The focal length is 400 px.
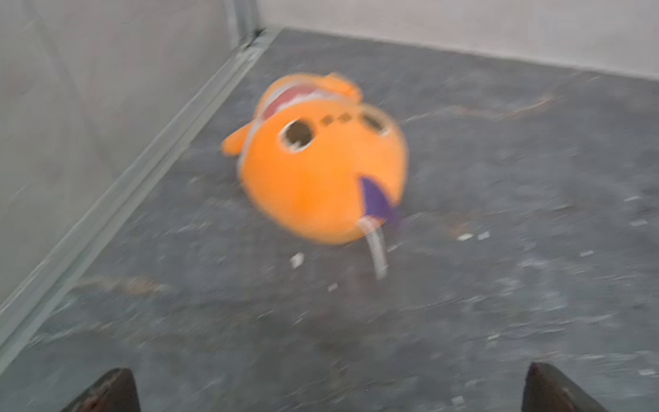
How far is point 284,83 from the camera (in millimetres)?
318

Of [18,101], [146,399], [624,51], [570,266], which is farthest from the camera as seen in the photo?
[624,51]

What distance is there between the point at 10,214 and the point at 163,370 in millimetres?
200

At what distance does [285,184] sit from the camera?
254 mm

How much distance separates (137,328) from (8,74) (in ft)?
0.695

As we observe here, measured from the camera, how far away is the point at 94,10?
0.353 m

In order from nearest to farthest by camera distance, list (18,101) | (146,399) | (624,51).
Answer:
(146,399), (18,101), (624,51)

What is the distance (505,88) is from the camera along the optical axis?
42.4 centimetres

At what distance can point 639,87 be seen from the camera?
1.369ft

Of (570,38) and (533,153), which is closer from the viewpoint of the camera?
(533,153)

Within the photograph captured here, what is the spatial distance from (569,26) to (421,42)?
0.562 ft

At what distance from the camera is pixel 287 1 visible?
538 millimetres

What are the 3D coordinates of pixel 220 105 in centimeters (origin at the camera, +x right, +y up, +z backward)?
(-11.8, 10.4, -42.6)

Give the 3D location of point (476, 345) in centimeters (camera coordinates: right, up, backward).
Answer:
(9.2, -8.0, -25.6)

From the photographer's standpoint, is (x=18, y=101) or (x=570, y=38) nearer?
(x=18, y=101)

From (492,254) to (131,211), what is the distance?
290 millimetres

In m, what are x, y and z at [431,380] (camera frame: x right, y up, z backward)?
(0.060, -0.095, -0.245)

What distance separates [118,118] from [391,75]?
0.982 ft

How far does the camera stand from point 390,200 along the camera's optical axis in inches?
9.92

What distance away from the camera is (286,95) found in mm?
282

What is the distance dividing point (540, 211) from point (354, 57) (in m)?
0.274

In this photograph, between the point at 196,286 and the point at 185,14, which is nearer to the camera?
the point at 196,286

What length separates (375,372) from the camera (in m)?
0.248
